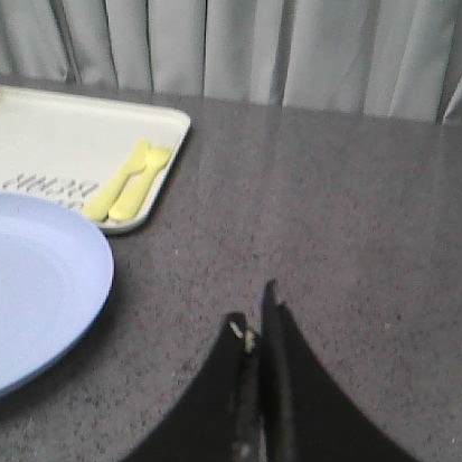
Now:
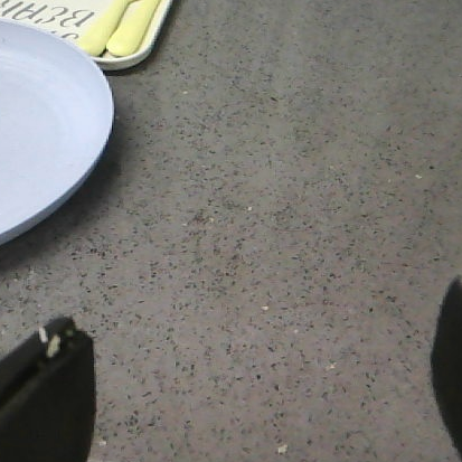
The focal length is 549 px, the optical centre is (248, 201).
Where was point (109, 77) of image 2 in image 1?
[110, 240]
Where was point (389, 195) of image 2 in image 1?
[362, 343]
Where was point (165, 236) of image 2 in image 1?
[154, 385]
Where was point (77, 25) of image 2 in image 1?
[83, 195]
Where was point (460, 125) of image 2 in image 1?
[422, 279]
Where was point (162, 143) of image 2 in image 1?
[155, 298]
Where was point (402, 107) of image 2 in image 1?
[369, 263]
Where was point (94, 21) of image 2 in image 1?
[98, 192]
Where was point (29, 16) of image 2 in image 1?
[41, 188]
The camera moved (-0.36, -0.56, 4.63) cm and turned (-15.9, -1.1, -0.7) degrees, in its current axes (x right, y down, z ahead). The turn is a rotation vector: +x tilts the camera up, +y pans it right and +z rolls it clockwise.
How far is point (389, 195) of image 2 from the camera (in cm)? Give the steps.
Match in image 1: (362, 343)
Lens distortion: small
Without the rotation = (362, 343) rotated by (15.9, 1.1, 0.7) degrees = (368, 189)
Parallax in x = 368 - 389 = -21 px
Pixels from centre = 368 - 248 = 120 px
Depth = (focal length × move right - pixels from centre × move ahead) / parallax = (549 × (-0.36) - 120 × 4.63) / (-21) = (-197.64 - 555.6) / (-21) = -753.24 / (-21) = 35.9 cm
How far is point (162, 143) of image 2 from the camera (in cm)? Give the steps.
Match in image 1: (155, 298)
Lens distortion: small
Without the rotation = (155, 298) rotated by (15.9, 1.1, 0.7) degrees = (166, 143)
Parallax in x = 166 - 162 = 4 px, too small to triangulate
Estimated depth ≈ 37.6 cm
